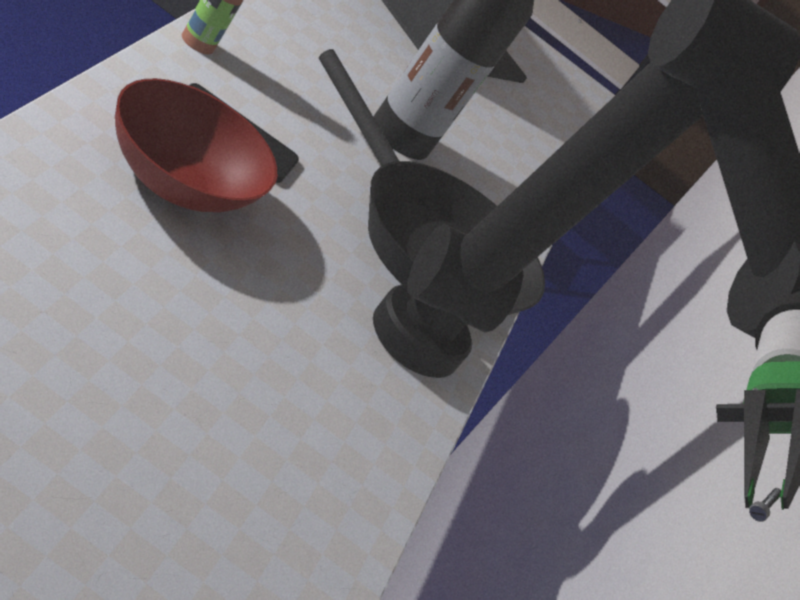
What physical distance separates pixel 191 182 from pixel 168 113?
3.25 inches

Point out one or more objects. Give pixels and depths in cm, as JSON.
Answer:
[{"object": "bowl", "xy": [192, 146], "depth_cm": 136.7}]

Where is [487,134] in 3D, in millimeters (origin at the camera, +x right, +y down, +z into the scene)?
(124, -234, 1824)

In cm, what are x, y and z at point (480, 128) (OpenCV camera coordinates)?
(11.4, -24.2, 182.5)

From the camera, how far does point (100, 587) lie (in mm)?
923

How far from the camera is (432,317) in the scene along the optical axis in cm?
130.4

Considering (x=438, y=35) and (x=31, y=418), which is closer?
(x=31, y=418)

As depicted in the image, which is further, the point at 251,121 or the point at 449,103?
the point at 449,103

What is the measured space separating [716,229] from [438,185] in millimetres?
507

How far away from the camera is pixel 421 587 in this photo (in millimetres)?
2024

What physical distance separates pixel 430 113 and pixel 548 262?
210.2 centimetres

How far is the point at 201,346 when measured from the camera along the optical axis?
1167 millimetres

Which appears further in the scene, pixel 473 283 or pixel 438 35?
pixel 438 35

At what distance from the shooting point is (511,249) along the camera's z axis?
121.7 centimetres

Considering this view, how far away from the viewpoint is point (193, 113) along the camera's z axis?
136.8 cm

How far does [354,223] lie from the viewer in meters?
1.460

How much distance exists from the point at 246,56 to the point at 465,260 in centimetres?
49.6

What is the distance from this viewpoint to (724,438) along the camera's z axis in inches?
48.17
